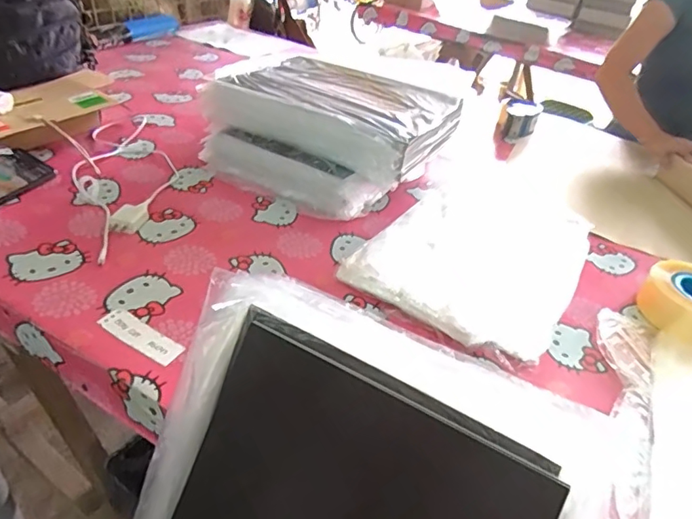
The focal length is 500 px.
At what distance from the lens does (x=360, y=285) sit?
0.641 meters

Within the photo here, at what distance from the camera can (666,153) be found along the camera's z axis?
1078 millimetres

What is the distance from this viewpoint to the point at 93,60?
1.011 meters

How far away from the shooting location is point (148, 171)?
0.858 metres

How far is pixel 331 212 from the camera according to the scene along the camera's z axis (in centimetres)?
77.5

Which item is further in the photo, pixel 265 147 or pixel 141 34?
pixel 141 34

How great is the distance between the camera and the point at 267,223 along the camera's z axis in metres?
0.770

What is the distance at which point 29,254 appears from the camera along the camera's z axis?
649 millimetres

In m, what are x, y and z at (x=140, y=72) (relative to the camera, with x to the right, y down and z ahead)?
(-0.513, -0.468, 1.244)

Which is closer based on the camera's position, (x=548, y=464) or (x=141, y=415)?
(x=548, y=464)

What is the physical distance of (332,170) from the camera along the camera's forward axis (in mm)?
782

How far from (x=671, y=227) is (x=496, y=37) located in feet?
4.681

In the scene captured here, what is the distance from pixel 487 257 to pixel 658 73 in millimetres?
871

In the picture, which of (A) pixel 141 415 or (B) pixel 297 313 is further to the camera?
(A) pixel 141 415

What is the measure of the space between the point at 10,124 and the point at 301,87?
46.0 cm

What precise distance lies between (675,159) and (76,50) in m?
1.245

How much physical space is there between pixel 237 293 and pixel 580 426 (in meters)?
0.282

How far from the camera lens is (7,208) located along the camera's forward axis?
713mm

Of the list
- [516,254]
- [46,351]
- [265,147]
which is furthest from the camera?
[265,147]

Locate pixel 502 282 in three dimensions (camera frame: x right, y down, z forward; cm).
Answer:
(21.7, 3.2, 67.9)

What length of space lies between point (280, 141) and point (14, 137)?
1.326ft

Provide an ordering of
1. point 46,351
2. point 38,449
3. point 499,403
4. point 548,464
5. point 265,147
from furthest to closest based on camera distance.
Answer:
point 38,449
point 265,147
point 46,351
point 499,403
point 548,464

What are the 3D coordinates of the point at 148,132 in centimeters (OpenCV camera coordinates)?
(-38.2, -24.8, 96.8)
